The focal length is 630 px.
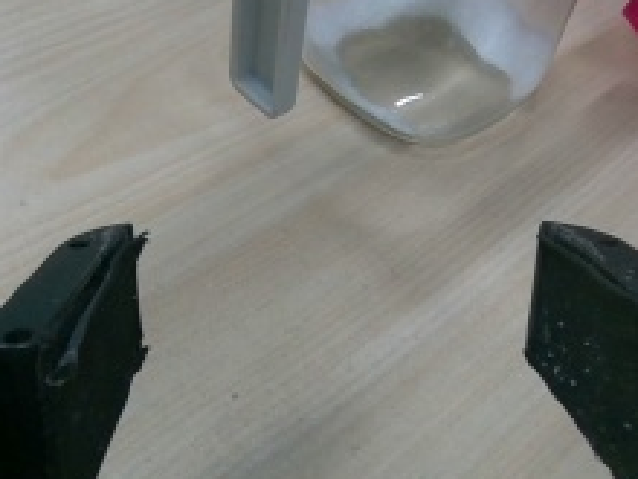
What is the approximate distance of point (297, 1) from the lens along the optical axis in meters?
0.145

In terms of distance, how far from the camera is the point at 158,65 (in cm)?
21.9

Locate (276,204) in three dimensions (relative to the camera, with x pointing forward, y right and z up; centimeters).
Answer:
(18.4, -1.2, 1.0)

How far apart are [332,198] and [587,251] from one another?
104 mm

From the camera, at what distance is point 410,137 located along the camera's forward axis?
202 mm

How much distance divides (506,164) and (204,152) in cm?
9.6

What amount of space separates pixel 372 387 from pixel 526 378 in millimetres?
38

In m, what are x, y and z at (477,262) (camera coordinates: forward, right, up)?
(0.177, 0.044, -0.006)

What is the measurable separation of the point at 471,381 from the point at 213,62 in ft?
0.459

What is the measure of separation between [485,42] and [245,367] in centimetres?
11.4

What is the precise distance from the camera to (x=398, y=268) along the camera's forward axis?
174mm

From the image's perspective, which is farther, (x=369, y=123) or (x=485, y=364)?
(x=369, y=123)

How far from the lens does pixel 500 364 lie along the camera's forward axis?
0.159 meters

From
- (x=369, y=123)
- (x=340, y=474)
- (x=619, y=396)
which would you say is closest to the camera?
(x=619, y=396)

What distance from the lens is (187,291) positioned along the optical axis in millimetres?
163

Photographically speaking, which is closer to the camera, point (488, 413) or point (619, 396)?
point (619, 396)

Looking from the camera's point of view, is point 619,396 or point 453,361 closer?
point 619,396

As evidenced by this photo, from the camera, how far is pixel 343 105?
21.3 cm

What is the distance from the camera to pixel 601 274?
0.084 m

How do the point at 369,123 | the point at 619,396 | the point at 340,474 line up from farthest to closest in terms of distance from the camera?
the point at 369,123, the point at 340,474, the point at 619,396

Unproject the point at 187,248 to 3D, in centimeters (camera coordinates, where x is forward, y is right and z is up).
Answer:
(17.1, -3.6, -0.2)

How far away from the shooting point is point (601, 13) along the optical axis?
0.870 feet

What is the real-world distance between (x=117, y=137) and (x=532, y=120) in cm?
13.9
